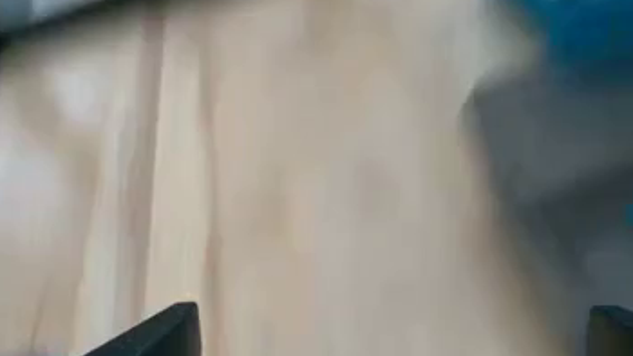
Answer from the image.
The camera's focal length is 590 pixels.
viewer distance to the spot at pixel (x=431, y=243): 12.5 inches.
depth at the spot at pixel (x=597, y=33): 13.7 inches.
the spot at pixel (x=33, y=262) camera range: 15.7 inches.
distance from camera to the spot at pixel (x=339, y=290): 12.3 inches.
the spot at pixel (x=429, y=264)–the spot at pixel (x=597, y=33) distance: 6.9 inches.
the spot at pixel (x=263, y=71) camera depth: 19.2 inches.
